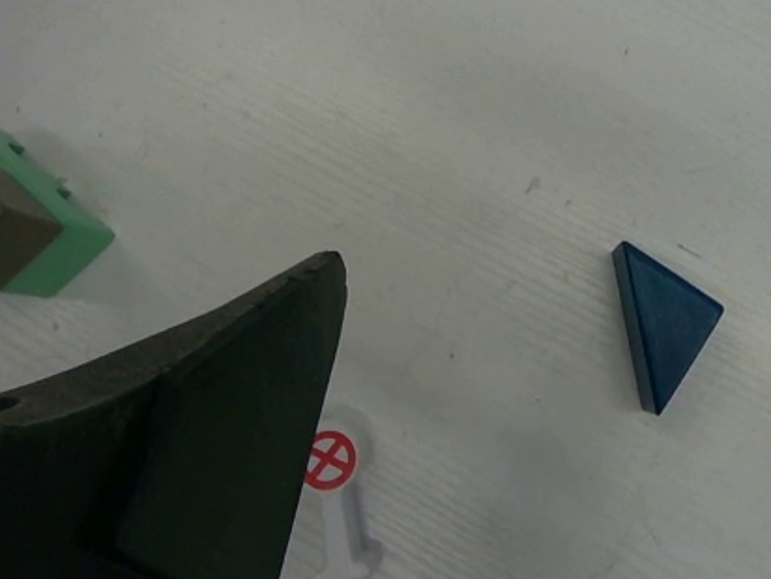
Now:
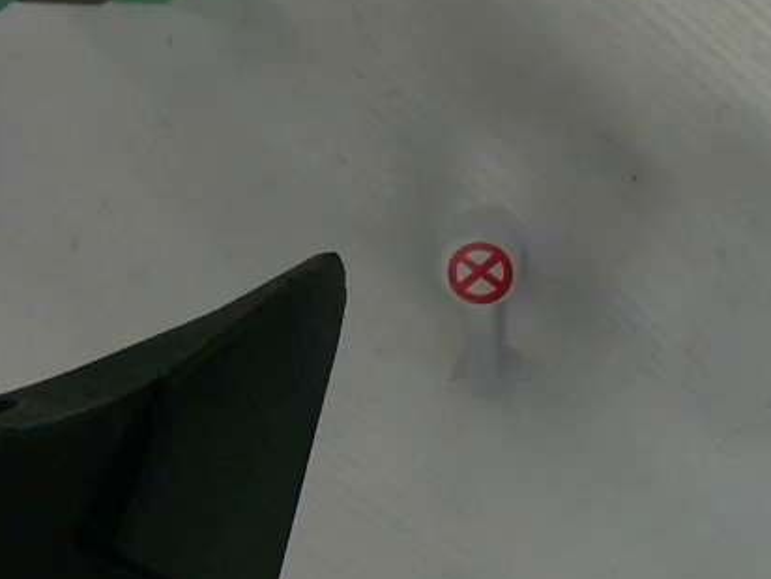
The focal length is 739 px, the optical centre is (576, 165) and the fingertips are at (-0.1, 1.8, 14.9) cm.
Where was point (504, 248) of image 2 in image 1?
[345, 433]
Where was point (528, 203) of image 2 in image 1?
[367, 396]
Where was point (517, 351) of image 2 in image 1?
[378, 542]
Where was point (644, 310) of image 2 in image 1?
[483, 471]
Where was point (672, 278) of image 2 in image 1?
[501, 434]
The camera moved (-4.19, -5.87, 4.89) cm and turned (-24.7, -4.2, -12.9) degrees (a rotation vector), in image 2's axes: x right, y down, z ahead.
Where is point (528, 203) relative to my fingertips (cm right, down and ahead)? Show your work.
Match in image 1: (367, 396)
Lens distortion: small
With the camera's turn undone = (367, 396) rotated by (24.7, 4.2, 12.9) degrees = (420, 27)
Disparity in y = 27 - 203 = -176 px
Pixels from centre = 27 - 165 = -138 px
Depth = (focal length * move down - pixels from centre * move ahead) / disparity = (739 * (-5.87) - (-138) * 4.89) / (-176) = (-4337.93 - (-674.82)) / (-176) = -3663.11 / (-176) = 20.8 cm
Right of the camera = (x - centre x) * depth / focal length = (528 - 576) * 20.8 / 739 = -1.4 cm
Down from the camera = (y - centre y) * depth / focal length = (203 - 165) * 20.8 / 739 = 1.1 cm
Offset = (right, down, depth) - fingertips = (-1.4, 1.1, 20.8) - (-0.1, 1.8, 14.9) = (-1.3, -0.7, 5.9) cm
Between the fingers? no
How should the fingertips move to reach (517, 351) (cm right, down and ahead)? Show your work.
Match in image 1: (378, 542)
Lens distortion: small
With the camera's turn undone = (378, 542) rotated by (24.7, 4.2, 12.9) degrees = (415, 154)
Disparity in y = 154 - 351 = -197 px
Pixels from centre = 154 - 165 = -11 px
Depth = (focal length * move down - pixels from centre * move ahead) / disparity = (739 * (-5.87) - (-11) * 4.89) / (-197) = (-4337.93 - (-53.79)) / (-197) = -4284.14 / (-197) = 21.7 cm
Right of the camera = (x - centre x) * depth / focal length = (517 - 576) * 21.7 / 739 = -1.7 cm
Down from the camera = (y - centre y) * depth / focal length = (351 - 165) * 21.7 / 739 = 5.5 cm
Offset = (right, down, depth) - fingertips = (-1.7, 5.5, 21.7) - (-0.1, 1.8, 14.9) = (-1.6, 3.7, 6.8) cm
Between the fingers? no
